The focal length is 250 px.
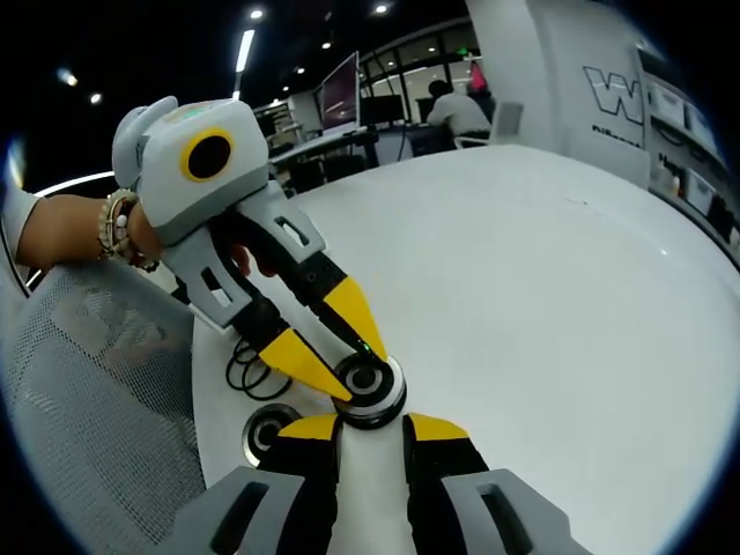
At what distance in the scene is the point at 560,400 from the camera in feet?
0.343

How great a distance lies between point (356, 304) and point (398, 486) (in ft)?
0.326

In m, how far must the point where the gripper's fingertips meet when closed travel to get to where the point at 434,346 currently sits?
0.056

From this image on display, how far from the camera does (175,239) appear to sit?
0.094 meters

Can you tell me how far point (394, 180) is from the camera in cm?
46.0

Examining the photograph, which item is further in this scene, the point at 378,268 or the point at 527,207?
the point at 527,207

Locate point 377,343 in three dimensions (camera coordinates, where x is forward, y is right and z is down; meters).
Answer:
(0.128, 0.002, 0.027)

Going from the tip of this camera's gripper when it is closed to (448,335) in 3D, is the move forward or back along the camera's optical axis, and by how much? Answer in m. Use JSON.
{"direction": "forward", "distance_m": 0.036}

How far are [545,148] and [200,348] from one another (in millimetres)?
2125

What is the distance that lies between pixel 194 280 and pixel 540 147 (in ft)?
6.841

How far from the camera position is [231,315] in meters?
0.104

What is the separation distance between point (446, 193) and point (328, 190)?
258mm

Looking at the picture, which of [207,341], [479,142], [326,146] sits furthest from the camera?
[479,142]

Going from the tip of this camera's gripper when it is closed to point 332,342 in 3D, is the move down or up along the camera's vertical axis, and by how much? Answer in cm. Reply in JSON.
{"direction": "up", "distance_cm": 2.5}

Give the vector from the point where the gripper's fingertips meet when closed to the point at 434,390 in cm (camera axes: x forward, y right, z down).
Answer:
(0.8, 3.2, -0.5)

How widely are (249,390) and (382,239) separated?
0.209 meters

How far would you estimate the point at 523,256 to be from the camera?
0.694 feet

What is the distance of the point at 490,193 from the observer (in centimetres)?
34.6

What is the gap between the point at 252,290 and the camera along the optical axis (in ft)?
0.379

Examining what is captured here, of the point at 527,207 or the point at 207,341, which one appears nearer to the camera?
the point at 207,341

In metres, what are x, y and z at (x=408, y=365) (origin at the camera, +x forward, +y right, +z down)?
(0.150, 0.023, 0.046)

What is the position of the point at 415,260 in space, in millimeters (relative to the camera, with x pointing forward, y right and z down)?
(235, 41, -32)

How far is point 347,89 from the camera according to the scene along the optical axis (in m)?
0.503

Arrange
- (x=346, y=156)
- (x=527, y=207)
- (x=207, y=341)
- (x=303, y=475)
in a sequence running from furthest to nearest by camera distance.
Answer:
(x=346, y=156)
(x=527, y=207)
(x=207, y=341)
(x=303, y=475)

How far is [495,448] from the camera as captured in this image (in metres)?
0.098

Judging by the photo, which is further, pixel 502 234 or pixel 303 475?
pixel 502 234

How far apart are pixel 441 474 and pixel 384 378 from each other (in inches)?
2.71
